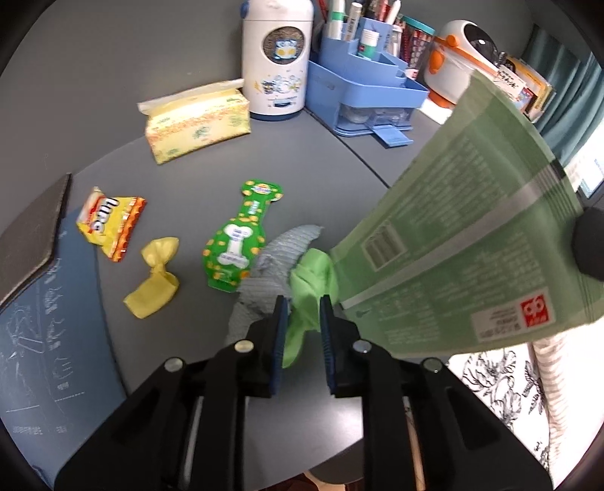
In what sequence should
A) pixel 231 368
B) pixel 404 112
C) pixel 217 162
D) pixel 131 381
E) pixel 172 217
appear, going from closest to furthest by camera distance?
pixel 231 368, pixel 131 381, pixel 172 217, pixel 217 162, pixel 404 112

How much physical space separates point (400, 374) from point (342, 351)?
0.077ft

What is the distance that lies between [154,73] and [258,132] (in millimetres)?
168

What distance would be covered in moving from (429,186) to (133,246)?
0.222 m

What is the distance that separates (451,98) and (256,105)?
0.376 m

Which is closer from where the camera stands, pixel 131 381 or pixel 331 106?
pixel 131 381

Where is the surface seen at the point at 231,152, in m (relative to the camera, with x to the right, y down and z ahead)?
(-0.080, -0.104, 0.238)

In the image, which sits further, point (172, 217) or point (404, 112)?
point (404, 112)

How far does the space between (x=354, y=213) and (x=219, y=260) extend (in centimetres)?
12.6

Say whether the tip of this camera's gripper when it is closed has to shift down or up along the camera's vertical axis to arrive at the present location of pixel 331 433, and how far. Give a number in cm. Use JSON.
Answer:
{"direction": "down", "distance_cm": 9.5}

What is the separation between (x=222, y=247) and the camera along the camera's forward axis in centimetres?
16.5

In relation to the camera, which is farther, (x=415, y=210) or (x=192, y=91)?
(x=192, y=91)

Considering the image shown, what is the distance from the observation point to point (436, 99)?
0.348 meters

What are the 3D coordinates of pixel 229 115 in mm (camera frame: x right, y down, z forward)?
(-80, -143, 217)

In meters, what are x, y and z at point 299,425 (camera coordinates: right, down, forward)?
(-0.002, 0.121, 0.121)

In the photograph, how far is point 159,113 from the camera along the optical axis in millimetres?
189

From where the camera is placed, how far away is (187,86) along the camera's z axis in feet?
0.751

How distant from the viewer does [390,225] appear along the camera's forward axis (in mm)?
92

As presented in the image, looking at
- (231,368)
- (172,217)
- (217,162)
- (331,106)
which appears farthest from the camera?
(331,106)

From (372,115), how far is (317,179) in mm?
127

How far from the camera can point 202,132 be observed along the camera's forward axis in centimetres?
21.7

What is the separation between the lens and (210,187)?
20.9cm

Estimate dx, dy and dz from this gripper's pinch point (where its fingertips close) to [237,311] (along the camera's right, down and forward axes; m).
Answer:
(-0.041, 0.007, 0.006)

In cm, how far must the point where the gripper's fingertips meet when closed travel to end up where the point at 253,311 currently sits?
3.0

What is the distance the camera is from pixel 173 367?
6.2 cm

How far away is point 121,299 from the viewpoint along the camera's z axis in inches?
5.70

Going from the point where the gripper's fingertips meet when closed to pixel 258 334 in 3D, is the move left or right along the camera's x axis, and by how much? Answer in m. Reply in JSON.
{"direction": "left", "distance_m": 0.018}
